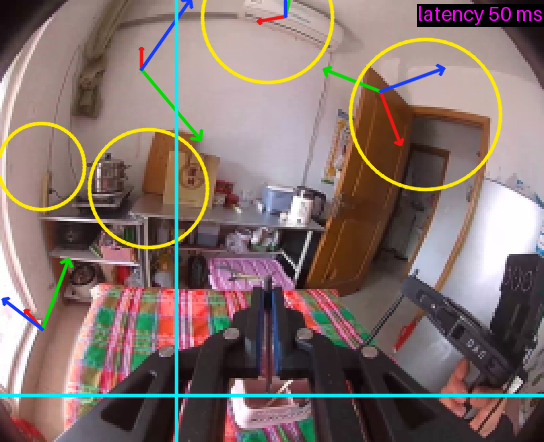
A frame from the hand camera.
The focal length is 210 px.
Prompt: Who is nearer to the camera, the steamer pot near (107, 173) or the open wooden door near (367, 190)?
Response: The steamer pot

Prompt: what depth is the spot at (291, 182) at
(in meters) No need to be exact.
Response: 1.7 m

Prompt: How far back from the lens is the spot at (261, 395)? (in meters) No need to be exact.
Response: 0.3 m

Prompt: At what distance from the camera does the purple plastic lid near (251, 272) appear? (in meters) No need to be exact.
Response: 1.4 m

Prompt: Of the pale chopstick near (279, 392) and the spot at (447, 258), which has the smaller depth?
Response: The pale chopstick near (279, 392)

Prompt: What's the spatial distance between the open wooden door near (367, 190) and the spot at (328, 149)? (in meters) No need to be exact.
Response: 0.5 m

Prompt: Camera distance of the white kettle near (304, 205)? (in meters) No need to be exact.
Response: 1.3 m

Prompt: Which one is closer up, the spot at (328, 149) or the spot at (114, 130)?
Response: The spot at (114, 130)

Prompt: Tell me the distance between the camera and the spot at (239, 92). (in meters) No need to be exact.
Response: 1.2 m

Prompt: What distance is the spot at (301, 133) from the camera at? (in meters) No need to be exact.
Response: 1.5 m

